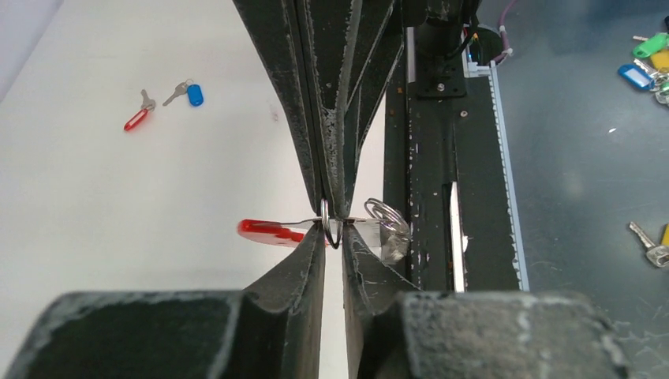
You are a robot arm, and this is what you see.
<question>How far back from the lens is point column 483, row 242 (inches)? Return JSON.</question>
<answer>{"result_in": 15.7}</answer>
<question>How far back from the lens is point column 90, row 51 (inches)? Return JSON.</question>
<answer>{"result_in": 25.5}</answer>
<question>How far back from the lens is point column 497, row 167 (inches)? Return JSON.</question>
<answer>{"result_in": 17.2}</answer>
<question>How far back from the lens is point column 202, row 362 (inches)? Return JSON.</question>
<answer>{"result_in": 1.2}</answer>
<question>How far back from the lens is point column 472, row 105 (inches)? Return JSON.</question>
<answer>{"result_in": 18.9}</answer>
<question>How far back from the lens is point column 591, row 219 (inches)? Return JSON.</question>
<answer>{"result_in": 15.5}</answer>
